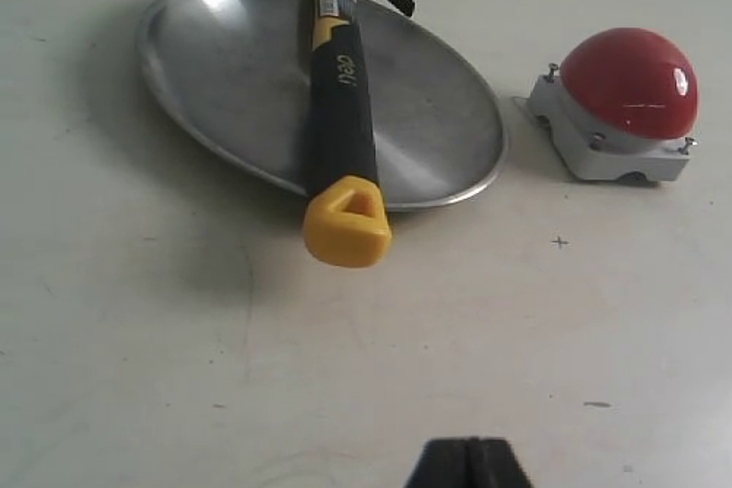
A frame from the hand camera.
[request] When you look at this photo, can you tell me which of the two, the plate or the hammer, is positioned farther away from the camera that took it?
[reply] The plate.
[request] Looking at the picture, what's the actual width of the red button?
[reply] 78 millimeters.
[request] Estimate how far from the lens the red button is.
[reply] 399 millimeters.
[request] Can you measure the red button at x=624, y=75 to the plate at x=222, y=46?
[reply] 214 millimeters.
